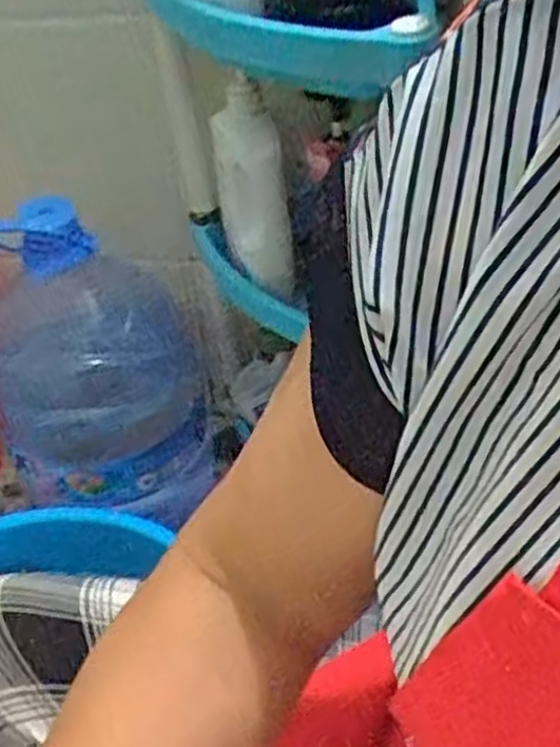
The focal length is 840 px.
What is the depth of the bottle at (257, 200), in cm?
91.0
